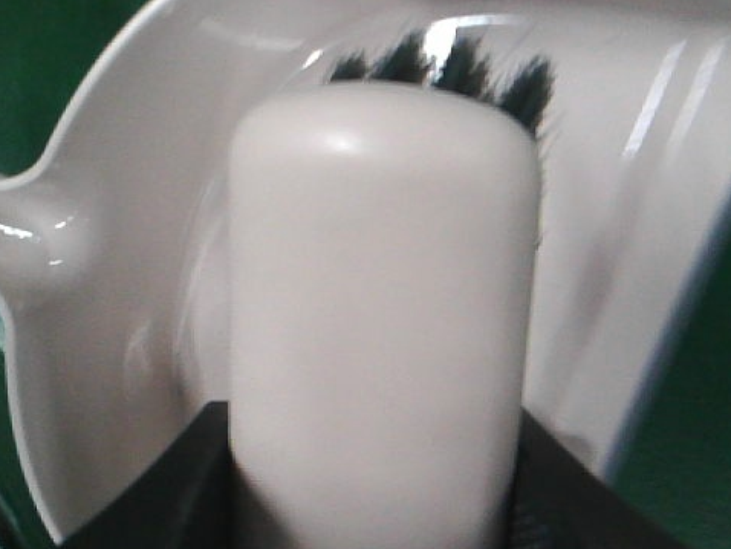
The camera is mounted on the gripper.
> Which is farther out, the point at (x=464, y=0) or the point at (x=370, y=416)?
the point at (x=464, y=0)
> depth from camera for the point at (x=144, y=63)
around 21.2 cm
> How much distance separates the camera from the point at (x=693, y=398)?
around 21.5 cm
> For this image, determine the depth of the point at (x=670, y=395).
around 21.7 cm
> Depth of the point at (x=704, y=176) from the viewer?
around 20.9 cm
